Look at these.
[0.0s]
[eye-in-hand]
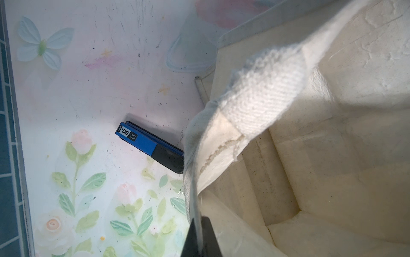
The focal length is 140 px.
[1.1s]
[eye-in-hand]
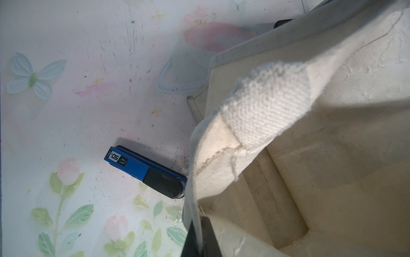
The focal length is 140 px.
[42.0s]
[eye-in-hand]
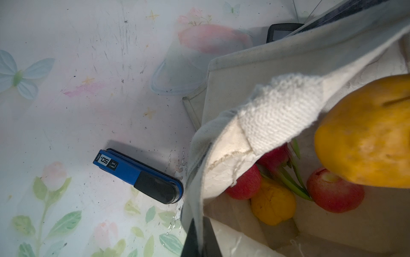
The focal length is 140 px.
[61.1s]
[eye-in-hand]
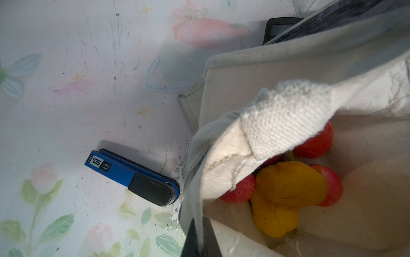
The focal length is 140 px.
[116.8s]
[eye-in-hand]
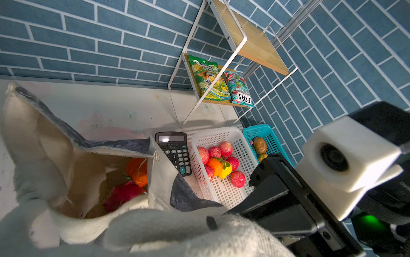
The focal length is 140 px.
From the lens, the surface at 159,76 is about 23 inches away.
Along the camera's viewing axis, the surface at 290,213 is 4 inches out.
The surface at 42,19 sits 13 inches from the camera.
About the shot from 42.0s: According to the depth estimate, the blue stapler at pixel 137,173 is 8 inches from the camera.
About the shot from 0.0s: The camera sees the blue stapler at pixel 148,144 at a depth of 10 inches.
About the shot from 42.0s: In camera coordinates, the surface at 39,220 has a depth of 9 inches.
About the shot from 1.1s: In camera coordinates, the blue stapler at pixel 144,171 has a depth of 9 inches.
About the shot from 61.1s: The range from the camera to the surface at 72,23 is 12 inches.
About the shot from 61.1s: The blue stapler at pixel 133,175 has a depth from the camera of 8 inches.
